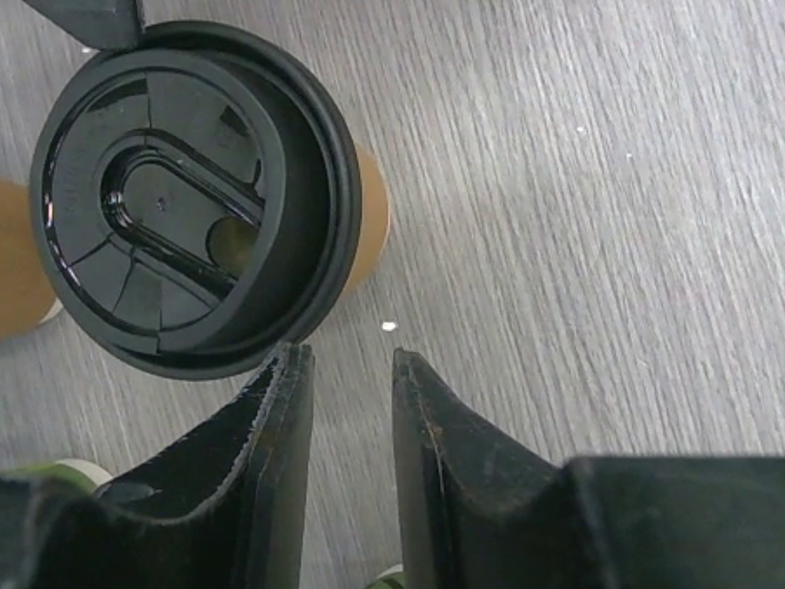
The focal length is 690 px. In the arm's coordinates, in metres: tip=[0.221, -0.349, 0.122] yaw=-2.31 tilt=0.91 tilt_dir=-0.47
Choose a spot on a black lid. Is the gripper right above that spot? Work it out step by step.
Black lid: at (195, 201)
Where the gripper would land: (445, 324)
Offset right in the image ≈ -0.037 m
Offset up in the image ≈ 0.036 m
Image right, in the arm's axes = (cos(yaw), sin(yaw)) = (cos(-2.31), sin(-2.31)) = (-0.674, -0.739)
Image up, in the arm's axes = (-sin(yaw), cos(yaw)) = (0.739, -0.674)
Move = offset right * image right + offset up * image up = -0.037 * (-0.674, -0.739) + 0.036 * (0.739, -0.674) = (0.052, 0.003) m
Goal = tip + move = (0.221, -0.349) + (0.052, 0.003) = (0.273, -0.346) m
Length of the move = sqrt(0.052^2 + 0.003^2) = 0.052 m
Lined up (within 0.02 m)? 0.052 >= 0.02, so no
